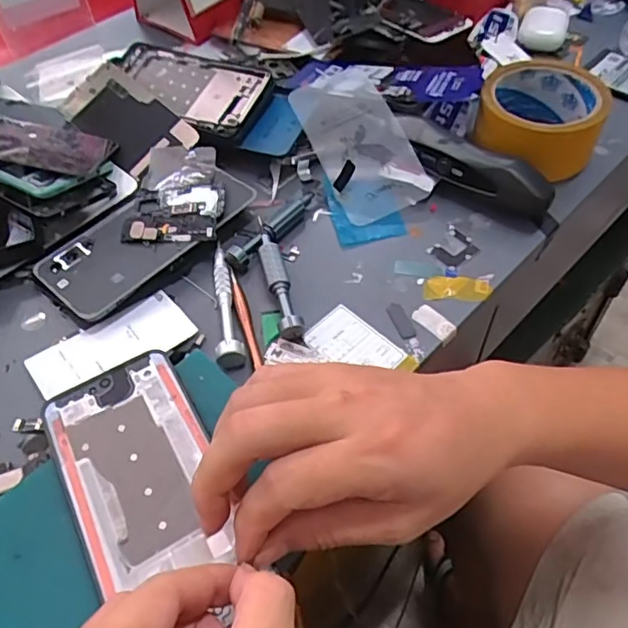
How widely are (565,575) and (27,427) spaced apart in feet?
1.44

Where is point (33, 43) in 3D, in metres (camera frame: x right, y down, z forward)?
(-0.265, -0.255, 0.532)

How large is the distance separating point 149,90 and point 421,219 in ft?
0.89

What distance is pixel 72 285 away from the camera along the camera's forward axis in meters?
0.39

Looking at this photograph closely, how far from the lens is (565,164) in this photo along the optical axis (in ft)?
1.45

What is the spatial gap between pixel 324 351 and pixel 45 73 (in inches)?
17.48

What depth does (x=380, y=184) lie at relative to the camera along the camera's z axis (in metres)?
0.44

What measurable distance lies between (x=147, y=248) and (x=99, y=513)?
19.0 centimetres

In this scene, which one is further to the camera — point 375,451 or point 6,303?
point 6,303

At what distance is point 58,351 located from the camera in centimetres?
36.6

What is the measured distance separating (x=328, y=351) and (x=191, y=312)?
3.88 inches

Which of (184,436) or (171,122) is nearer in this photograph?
(184,436)

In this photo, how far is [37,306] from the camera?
401 millimetres

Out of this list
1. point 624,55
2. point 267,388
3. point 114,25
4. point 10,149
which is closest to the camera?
point 267,388

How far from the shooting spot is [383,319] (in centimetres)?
37.7

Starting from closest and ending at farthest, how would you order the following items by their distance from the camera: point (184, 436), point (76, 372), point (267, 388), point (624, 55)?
1. point (267, 388)
2. point (184, 436)
3. point (76, 372)
4. point (624, 55)

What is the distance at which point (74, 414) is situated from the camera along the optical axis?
12.66 inches

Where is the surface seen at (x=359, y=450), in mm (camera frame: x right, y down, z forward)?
(19, 57, 237)

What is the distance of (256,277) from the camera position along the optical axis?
408mm

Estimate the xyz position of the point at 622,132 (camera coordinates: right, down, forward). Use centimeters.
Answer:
(25.9, -15.2, 47.2)

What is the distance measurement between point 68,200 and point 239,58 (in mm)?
254

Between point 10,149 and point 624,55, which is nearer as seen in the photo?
point 10,149

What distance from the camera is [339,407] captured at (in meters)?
0.25
